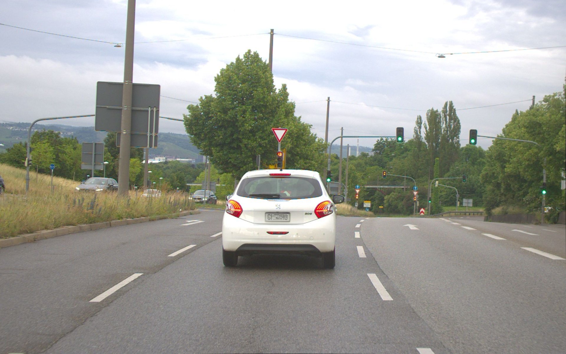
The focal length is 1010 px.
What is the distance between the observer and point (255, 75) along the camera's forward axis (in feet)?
205

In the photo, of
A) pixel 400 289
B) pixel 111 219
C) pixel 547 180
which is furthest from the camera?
pixel 547 180

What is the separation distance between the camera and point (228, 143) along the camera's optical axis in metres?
62.8

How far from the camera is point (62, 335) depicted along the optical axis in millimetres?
8574

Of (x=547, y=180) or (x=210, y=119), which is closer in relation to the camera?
(x=210, y=119)

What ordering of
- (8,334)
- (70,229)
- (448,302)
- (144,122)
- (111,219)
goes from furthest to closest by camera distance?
(144,122), (111,219), (70,229), (448,302), (8,334)

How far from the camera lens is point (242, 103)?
2443 inches

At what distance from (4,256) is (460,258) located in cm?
750

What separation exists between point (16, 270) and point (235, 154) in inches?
1923

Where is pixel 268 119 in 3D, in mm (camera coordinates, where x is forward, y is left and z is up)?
(61922, 794, 3258)

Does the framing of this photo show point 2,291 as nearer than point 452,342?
No

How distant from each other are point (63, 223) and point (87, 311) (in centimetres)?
1253

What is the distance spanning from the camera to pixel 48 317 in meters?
9.61

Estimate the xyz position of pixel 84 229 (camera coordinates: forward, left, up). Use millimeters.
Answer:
(23576, 4583, -1294)

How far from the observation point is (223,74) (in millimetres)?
63012

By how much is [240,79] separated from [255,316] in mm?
53103

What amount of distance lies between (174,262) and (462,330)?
691cm

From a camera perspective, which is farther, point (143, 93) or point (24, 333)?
point (143, 93)

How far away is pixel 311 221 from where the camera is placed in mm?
13968

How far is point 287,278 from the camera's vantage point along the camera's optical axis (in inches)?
525

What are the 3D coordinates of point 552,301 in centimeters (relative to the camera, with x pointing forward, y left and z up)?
(1135, -305, -143)

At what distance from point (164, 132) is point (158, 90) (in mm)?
1534

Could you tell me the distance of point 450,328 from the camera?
30.8 ft
